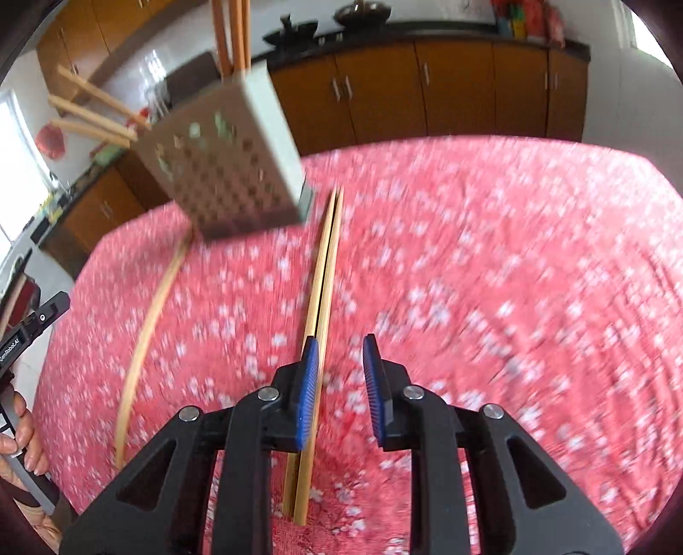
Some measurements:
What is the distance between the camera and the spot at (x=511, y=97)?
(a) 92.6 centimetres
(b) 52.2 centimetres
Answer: a
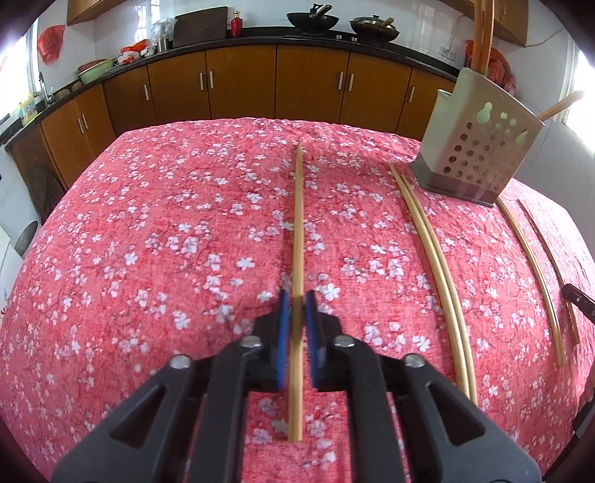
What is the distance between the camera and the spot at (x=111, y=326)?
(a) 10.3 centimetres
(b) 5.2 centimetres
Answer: a
